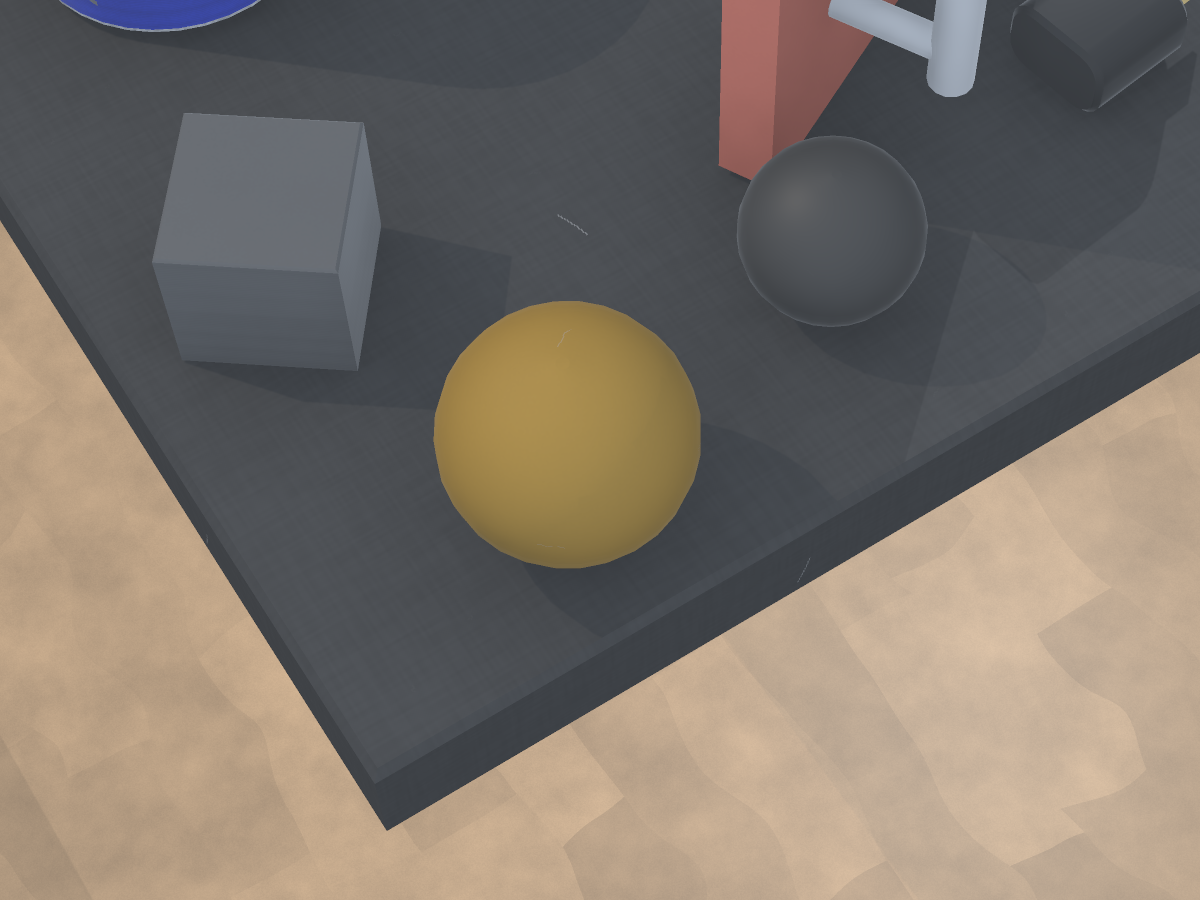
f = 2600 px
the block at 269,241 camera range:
56.3 cm
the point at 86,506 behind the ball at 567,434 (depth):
108.7 cm
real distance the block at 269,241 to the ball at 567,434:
8.8 cm
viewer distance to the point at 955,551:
157.7 cm
